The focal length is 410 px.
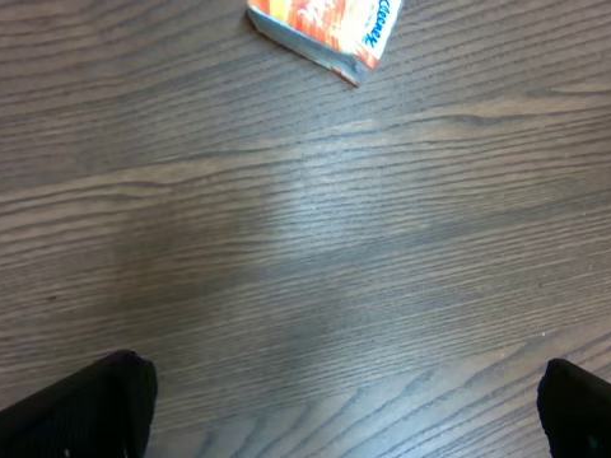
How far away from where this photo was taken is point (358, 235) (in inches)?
9.98

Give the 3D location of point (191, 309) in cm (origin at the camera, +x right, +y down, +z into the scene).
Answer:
(-6.6, 4.7, 24.9)

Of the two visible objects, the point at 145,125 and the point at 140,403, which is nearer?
the point at 140,403

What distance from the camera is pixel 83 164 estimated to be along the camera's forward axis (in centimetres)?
24.1

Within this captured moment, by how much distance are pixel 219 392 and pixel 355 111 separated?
0.189 meters

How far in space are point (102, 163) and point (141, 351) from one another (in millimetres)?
110

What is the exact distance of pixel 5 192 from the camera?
0.239 metres

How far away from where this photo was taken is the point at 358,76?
24.6 centimetres

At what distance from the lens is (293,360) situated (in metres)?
0.256

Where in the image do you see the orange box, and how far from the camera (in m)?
[321, 29], 0.216 m

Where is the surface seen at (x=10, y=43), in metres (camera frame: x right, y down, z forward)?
(-0.157, -0.099, 0.235)

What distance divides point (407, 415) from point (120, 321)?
186 mm

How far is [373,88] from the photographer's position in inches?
9.81

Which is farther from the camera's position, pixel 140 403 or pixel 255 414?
pixel 255 414

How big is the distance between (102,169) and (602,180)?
0.316 meters

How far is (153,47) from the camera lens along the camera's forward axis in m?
0.240

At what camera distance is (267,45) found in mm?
244

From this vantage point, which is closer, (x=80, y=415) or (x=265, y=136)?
(x=80, y=415)
